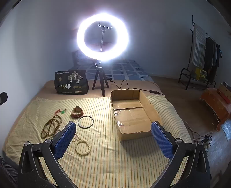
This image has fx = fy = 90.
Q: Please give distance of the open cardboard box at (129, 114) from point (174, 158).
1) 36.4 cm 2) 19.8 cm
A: 1) 36.4 cm
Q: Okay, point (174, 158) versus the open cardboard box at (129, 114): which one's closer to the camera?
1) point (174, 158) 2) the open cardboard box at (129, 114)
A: 1) point (174, 158)
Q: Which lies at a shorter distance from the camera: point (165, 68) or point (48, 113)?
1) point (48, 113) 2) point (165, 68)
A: 1) point (48, 113)
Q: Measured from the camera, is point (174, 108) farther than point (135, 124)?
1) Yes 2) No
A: 1) Yes
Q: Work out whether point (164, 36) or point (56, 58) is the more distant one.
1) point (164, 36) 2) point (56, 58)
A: 1) point (164, 36)
